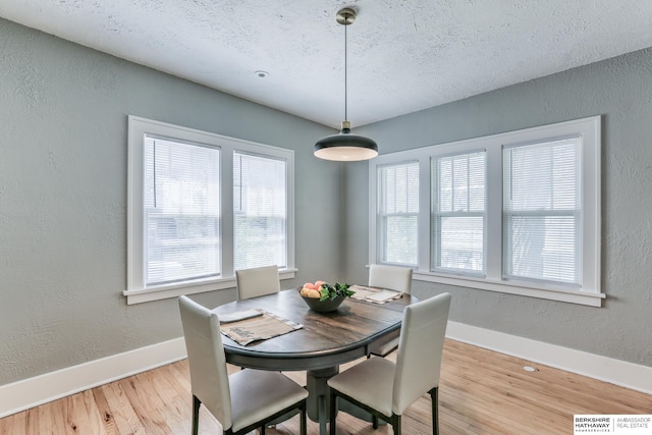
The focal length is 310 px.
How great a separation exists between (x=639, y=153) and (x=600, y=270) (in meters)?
1.00

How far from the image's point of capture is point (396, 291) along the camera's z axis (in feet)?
8.62

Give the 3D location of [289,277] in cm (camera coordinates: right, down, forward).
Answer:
(-46, 76, 392)

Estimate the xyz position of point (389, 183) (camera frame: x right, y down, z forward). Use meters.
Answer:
(0.87, -0.46, 4.21)

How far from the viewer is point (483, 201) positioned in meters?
3.37

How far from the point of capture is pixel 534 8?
2.01 metres

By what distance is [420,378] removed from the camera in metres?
1.63

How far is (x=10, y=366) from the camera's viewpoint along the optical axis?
2143mm

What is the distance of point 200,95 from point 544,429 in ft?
12.8

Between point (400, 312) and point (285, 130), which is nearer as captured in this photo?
point (400, 312)

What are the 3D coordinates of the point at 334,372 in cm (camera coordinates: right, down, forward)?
(6, 102, 203)

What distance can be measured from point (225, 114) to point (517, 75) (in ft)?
9.64

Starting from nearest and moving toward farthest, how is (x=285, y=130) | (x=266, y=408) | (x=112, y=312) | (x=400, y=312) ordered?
(x=266, y=408)
(x=400, y=312)
(x=112, y=312)
(x=285, y=130)

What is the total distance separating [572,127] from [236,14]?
296 cm

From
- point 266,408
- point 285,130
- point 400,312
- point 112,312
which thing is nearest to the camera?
point 266,408

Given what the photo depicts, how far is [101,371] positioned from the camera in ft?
8.16

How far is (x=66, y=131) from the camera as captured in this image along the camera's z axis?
2.37m

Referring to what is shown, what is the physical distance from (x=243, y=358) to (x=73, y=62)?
261 centimetres

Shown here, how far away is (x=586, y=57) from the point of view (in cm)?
260

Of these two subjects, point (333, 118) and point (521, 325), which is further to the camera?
point (333, 118)

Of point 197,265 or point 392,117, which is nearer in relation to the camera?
point 197,265

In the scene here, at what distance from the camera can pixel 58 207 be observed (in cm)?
233

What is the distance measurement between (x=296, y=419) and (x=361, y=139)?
76.0 inches
